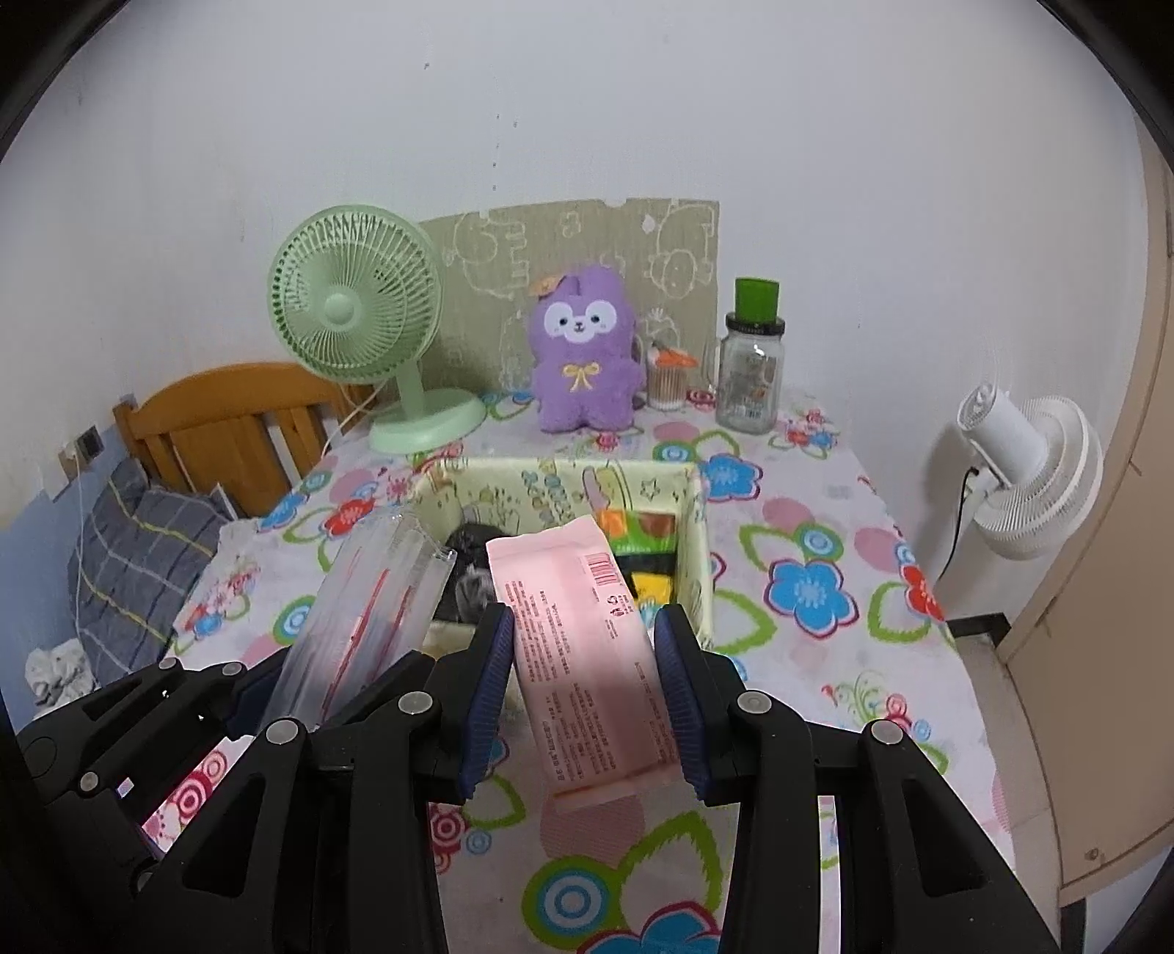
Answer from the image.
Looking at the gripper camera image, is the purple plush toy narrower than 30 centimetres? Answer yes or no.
yes
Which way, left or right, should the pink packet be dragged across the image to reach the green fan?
left
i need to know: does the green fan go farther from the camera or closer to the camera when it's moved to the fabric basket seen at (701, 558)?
closer
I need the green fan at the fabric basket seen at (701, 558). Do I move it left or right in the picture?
right
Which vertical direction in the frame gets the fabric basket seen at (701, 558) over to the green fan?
up
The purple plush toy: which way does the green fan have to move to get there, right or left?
right
